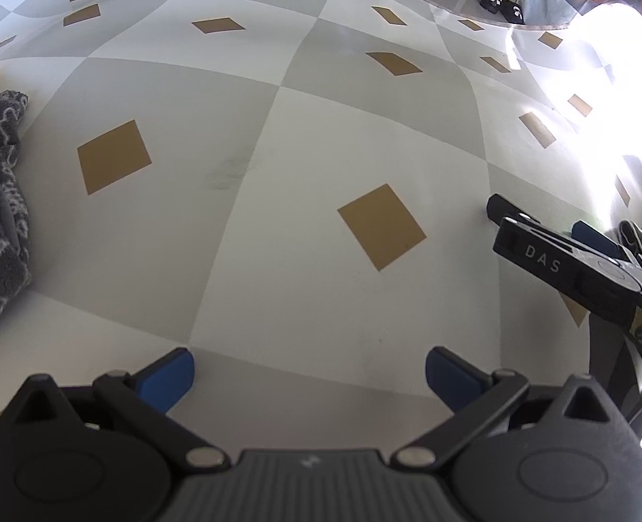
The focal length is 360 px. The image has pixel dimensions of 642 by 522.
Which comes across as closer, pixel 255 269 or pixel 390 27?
pixel 255 269

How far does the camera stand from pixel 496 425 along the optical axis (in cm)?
7.1

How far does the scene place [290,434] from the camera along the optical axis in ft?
0.48

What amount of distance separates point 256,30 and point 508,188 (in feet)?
0.87

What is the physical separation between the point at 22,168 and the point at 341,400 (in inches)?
9.35

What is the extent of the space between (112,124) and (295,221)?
0.459 ft

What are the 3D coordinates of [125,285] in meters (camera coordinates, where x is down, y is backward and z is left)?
(0.012, -0.156, 0.096)

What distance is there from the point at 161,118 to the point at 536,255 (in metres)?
0.23

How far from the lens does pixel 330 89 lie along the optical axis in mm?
248

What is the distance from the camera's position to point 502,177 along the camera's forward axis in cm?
25.8

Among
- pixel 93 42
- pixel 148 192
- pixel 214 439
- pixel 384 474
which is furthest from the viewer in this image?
pixel 93 42

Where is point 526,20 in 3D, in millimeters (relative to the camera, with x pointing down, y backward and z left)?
(-1227, -1284, -1059)

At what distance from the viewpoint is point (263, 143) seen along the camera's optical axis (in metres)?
0.21

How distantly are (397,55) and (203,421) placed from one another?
348 mm

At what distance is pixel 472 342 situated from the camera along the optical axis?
0.19 meters

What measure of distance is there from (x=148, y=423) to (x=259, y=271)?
0.12 m

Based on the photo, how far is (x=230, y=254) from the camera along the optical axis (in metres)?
0.18

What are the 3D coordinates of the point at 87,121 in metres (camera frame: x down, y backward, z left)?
(-0.095, -0.189, 0.155)

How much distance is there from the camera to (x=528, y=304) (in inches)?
8.34

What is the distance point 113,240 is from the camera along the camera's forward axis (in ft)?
0.54

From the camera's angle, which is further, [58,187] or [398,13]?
[398,13]

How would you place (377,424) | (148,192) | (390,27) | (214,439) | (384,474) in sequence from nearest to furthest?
(384,474) → (214,439) → (377,424) → (148,192) → (390,27)

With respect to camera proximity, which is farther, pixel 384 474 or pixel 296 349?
pixel 296 349
